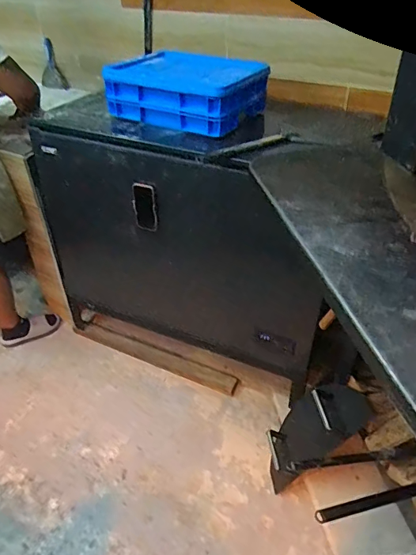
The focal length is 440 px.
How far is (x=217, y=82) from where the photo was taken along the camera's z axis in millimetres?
1304

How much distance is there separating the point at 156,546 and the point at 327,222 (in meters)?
1.230

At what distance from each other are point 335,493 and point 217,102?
1304 millimetres

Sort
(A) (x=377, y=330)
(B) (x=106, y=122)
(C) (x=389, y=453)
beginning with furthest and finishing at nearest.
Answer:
(B) (x=106, y=122) > (C) (x=389, y=453) > (A) (x=377, y=330)

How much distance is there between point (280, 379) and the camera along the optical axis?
182.2 cm

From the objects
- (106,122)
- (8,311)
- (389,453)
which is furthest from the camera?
(8,311)

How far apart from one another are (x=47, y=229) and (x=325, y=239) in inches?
59.12

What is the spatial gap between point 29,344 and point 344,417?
1468 mm

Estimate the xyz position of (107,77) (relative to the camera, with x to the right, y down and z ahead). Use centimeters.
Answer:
(-33.4, -66.4, 145.2)

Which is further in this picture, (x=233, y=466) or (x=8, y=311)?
(x=8, y=311)

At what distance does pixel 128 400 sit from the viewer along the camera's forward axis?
6.022 ft

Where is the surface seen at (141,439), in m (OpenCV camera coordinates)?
(-0.257, 0.633, 1.708)

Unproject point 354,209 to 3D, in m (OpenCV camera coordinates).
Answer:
(0.255, -0.119, 0.762)

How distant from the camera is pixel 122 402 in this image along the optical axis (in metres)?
1.833

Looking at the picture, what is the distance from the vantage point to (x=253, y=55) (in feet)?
5.919

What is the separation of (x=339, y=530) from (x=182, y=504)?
1.706ft

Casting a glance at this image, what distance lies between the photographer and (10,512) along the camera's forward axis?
1499 millimetres

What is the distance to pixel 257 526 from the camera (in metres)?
1.422

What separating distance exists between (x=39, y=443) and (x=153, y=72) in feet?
4.665

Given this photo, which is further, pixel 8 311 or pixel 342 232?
pixel 8 311

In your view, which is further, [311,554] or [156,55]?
[156,55]

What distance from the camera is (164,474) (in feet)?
5.243

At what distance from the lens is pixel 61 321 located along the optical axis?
7.073 ft
